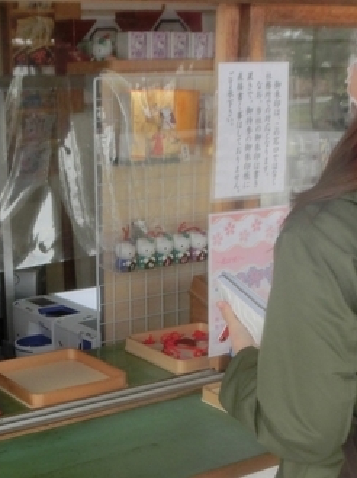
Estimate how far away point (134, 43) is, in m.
2.000
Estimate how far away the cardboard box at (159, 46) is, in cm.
199.1
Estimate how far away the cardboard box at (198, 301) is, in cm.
196.9
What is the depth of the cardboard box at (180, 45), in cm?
199.5
